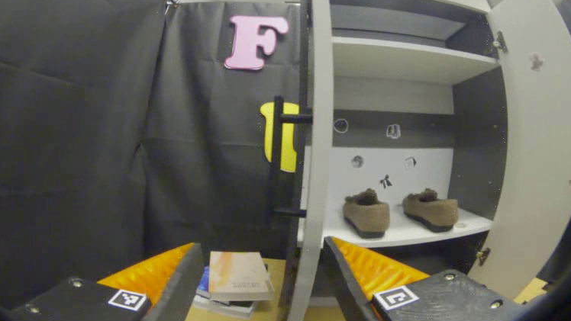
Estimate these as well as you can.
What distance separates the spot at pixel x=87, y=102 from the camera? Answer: About 63.4 cm.
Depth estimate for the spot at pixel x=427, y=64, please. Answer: Looks like 53.2 cm.
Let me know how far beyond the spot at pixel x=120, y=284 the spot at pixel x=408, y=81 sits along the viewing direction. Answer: I'd say 60.2 cm.
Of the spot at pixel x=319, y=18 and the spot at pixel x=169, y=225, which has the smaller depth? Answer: It's the spot at pixel x=319, y=18.
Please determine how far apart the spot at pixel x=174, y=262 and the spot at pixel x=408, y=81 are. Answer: Close to 81.2 cm.
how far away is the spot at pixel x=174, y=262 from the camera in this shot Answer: Approximately 12.4 cm.
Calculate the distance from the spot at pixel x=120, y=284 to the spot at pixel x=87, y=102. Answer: Best guess: 87.9 cm.
